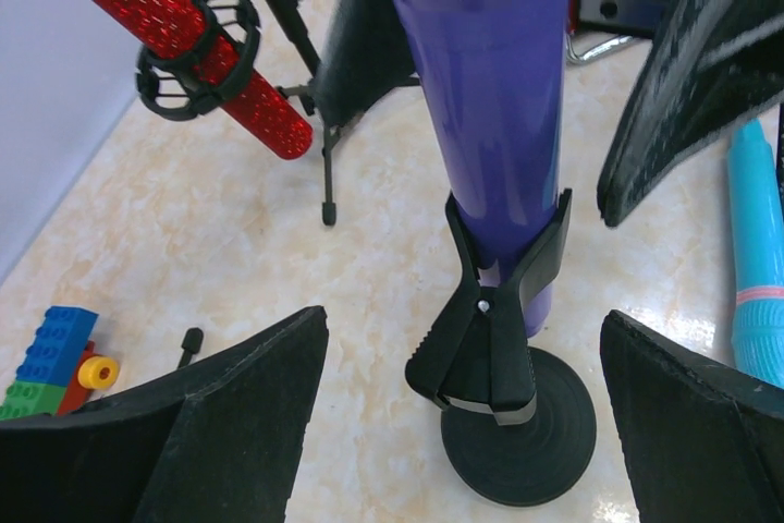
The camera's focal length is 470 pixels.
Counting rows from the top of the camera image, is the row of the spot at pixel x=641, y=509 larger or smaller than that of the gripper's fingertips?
Larger.
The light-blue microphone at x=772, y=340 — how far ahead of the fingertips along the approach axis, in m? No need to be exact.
Approx. 0.07 meters.
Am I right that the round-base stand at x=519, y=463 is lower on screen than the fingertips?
Yes.
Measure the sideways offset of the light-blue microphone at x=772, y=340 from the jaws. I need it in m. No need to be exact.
Right: 0.20 meters.
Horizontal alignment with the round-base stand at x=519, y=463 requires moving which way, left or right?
Right.
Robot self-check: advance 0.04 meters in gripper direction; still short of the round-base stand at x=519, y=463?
No.
